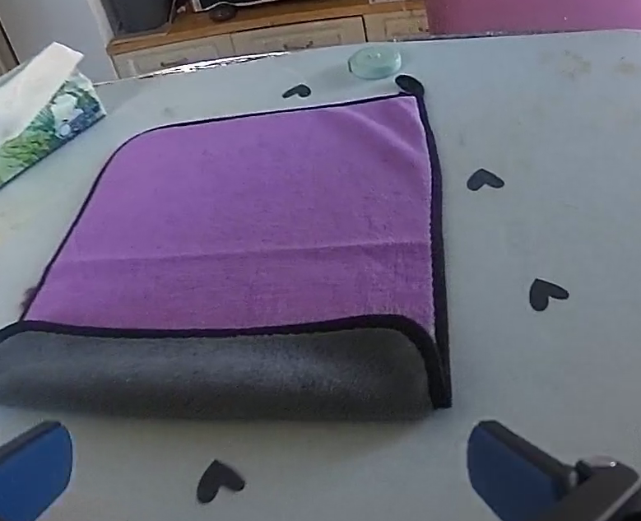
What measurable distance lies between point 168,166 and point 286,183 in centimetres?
11.8

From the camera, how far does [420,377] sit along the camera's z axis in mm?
303

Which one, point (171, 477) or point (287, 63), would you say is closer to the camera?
point (171, 477)

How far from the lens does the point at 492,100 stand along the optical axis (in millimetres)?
513

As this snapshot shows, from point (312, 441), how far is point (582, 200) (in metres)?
0.251

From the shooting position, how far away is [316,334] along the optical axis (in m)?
0.343

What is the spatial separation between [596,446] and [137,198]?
38.5 centimetres

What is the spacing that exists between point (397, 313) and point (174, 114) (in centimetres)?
36.7

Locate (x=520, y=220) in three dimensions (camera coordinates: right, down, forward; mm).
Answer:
(136, -28, 400)

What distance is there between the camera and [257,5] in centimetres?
212.2

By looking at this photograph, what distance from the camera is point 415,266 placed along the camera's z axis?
38.1 cm

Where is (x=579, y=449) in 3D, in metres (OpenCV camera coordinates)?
(0.130, 0.093, 0.276)

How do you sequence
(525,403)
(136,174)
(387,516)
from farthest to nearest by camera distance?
(136,174)
(525,403)
(387,516)

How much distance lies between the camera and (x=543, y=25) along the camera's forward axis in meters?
1.679

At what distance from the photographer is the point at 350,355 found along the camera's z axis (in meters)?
0.320

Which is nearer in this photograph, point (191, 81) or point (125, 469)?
point (125, 469)

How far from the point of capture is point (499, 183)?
0.432 meters

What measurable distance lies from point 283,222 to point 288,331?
0.107m

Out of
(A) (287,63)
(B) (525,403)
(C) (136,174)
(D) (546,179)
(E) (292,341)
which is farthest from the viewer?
(A) (287,63)

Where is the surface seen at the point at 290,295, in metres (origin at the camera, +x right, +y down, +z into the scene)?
(-0.019, 0.022, 0.381)

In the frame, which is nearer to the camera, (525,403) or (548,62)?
(525,403)

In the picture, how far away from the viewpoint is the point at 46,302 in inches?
16.36

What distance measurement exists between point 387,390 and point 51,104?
44.9cm
